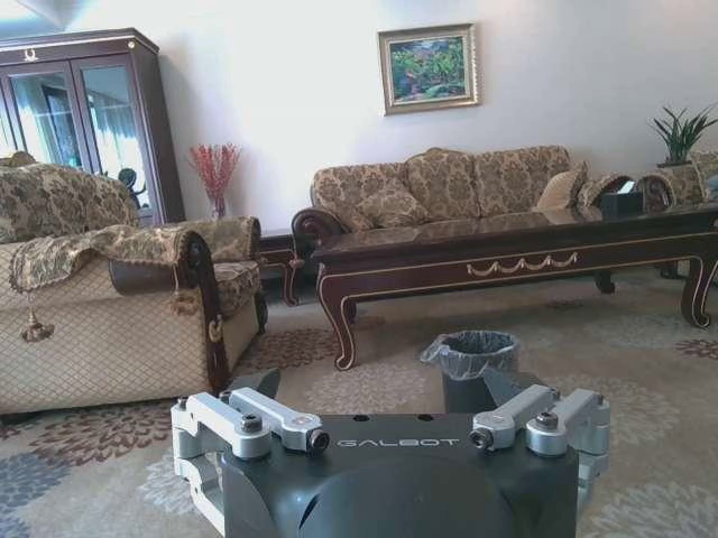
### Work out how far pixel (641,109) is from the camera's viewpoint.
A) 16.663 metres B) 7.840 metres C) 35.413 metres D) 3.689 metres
D

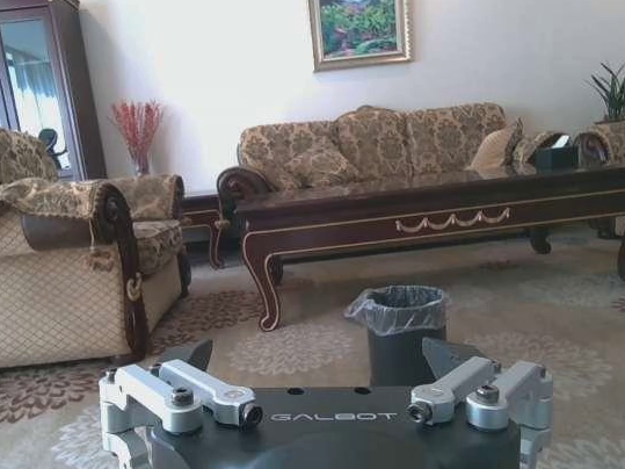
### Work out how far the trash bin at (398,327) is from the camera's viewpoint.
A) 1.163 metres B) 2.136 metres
A

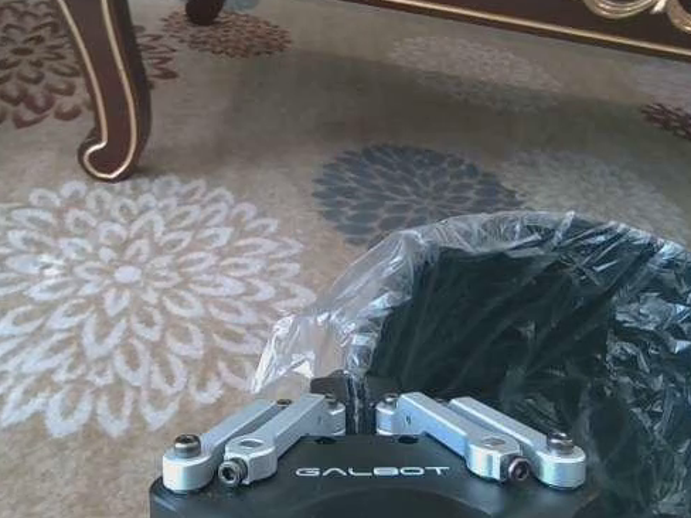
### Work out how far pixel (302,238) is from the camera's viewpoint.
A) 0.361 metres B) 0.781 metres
B

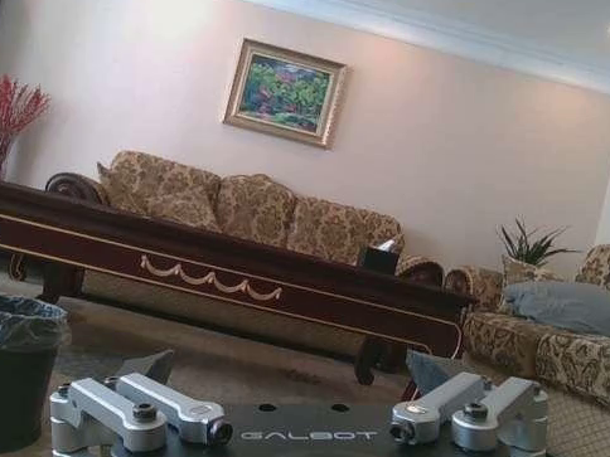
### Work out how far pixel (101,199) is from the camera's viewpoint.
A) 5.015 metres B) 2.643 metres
B

